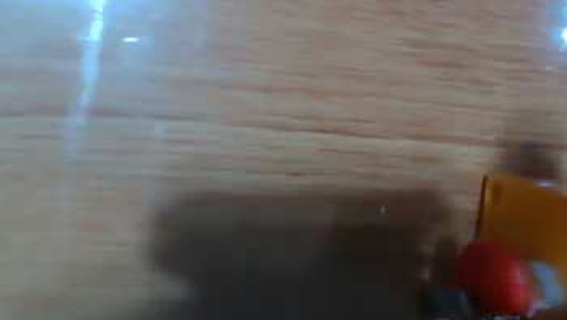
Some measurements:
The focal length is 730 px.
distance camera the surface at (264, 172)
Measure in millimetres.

239 millimetres

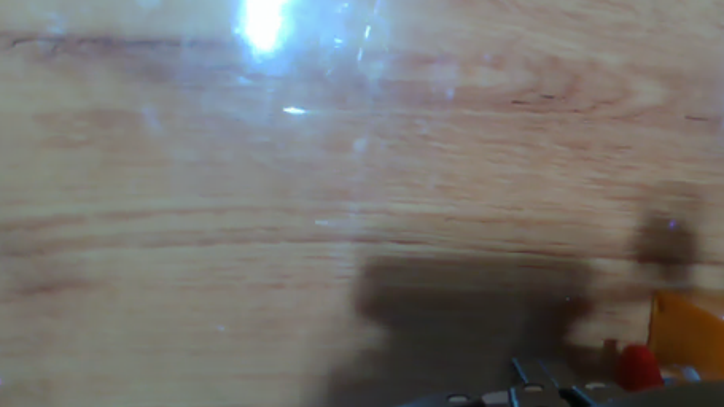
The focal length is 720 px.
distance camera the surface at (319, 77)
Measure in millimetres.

285 millimetres

